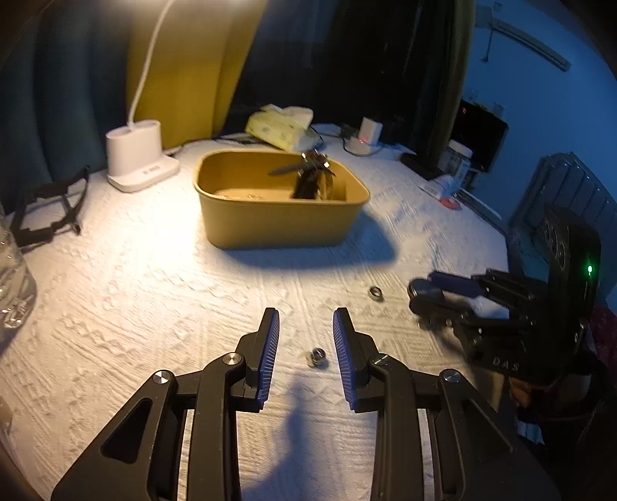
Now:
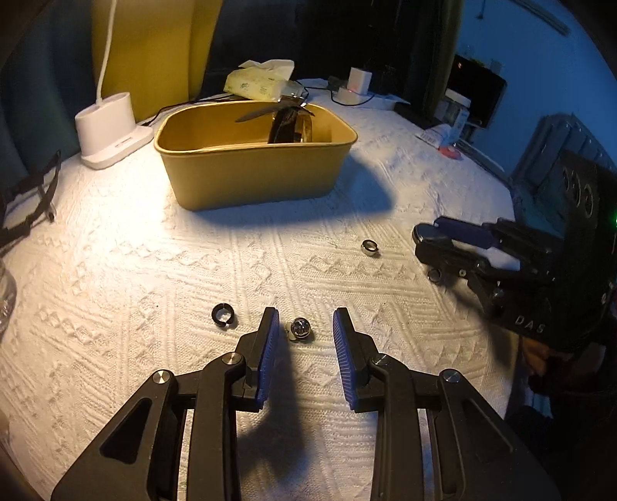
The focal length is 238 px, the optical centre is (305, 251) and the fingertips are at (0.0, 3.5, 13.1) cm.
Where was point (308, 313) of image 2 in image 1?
[324, 345]
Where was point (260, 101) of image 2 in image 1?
[284, 153]
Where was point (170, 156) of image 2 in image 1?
[208, 199]
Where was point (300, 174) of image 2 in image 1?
[319, 227]
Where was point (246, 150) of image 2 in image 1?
[277, 204]
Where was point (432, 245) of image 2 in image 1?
[423, 299]
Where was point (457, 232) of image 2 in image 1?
[448, 285]
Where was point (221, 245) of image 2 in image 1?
[249, 282]
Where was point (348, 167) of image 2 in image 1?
[359, 220]
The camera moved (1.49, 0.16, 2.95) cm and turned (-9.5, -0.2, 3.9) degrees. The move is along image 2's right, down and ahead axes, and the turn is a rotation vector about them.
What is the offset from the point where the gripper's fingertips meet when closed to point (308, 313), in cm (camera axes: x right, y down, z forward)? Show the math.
In image 1: (324, 345)
Lens distortion: small
Corrected for the turn = (324, 345) rotated by (9.5, 0.2, -3.9) degrees = (329, 300)
Parallax in x = 329 − 308 = 21 px
Pixels from centre = 329 − 305 = 24 px
Depth = (focal length × move right − pixels from centre × move ahead) ÷ parallax = (238 × 1.49 − 24 × 2.95) ÷ 21 = (354.62 − 70.8) ÷ 21 = 283.82 ÷ 21 = 13.5 cm
Right of the camera = (x − centre x) × depth ÷ focal length = (308 − 305) × 13.5 ÷ 238 = 0.2 cm
Down from the camera = (y − centre y) × depth ÷ focal length = (313 − 251) × 13.5 ÷ 238 = 3.5 cm
From the fingertips = (right, down, depth) − fingertips = (0.2, 3.5, 13.5) − (0.0, 3.5, 13.1) = (0.2, 0.0, 0.4) cm
If I closed now, would that point be between the fingertips? yes
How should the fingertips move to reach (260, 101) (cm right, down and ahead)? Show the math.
In image 1: (284, 153)
Lens distortion: too large to triangulate
Depth ≈ 21.2 cm
Right of the camera ≈ -4.8 cm
Down from the camera ≈ -15.9 cm
From the fingertips = (right, down, depth) − fingertips = (-4.8, -15.9, 21.2) − (0.0, 3.5, 13.1) = (-4.8, -19.4, 8.1) cm
If I closed now, would that point be between the fingertips? no
